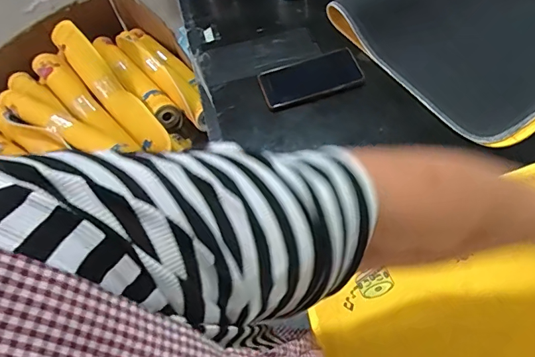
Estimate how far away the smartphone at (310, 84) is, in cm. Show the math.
Edges: (262, 94), (359, 65)
Physical span across the line of sight ≈ 16.7 cm
Apparent span = sqrt((359 - 262)^2 + (94 - 65)^2) = 101 px
Focal length ≈ 450 px
Distance from the camera = focal length * physical span / apparent span = 450 * 16.7 / 101 = 74.4 cm
